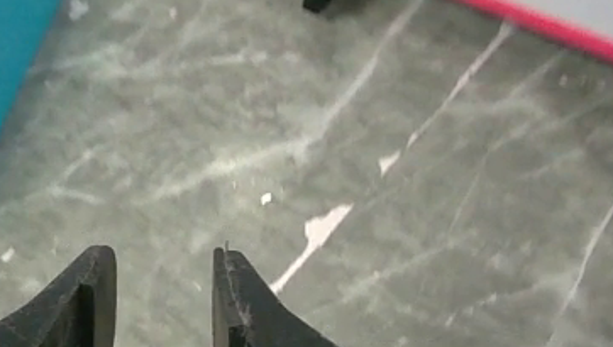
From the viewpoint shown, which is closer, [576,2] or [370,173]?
[576,2]

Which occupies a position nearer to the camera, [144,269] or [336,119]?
[144,269]

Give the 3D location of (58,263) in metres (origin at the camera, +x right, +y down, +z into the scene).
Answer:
(-0.105, 0.038, 0.298)

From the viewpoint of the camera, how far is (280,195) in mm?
301

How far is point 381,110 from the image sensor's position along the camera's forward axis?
0.31 metres

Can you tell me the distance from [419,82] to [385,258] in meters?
0.08

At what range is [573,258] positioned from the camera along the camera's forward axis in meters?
0.28

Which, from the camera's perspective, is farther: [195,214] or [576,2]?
[195,214]

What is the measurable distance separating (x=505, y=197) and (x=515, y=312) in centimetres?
4.4

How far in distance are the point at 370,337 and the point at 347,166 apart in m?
0.07

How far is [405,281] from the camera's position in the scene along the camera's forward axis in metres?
0.28

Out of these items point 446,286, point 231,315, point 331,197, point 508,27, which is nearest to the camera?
point 231,315

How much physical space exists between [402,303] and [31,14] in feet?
0.73

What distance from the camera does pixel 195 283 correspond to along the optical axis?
0.943 ft

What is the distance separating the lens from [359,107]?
0.32m

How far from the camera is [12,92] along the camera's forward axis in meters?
0.34

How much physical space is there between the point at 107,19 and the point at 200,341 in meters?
0.17

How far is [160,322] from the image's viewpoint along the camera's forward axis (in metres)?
0.28

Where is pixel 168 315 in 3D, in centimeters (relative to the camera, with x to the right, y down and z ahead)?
(-5.4, 5.6, 28.2)

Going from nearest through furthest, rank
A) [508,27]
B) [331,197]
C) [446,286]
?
[446,286]
[331,197]
[508,27]

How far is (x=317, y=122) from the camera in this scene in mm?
315

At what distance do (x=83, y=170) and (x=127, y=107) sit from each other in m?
0.04

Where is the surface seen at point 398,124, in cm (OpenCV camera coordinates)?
(3.6, -2.0, 30.9)
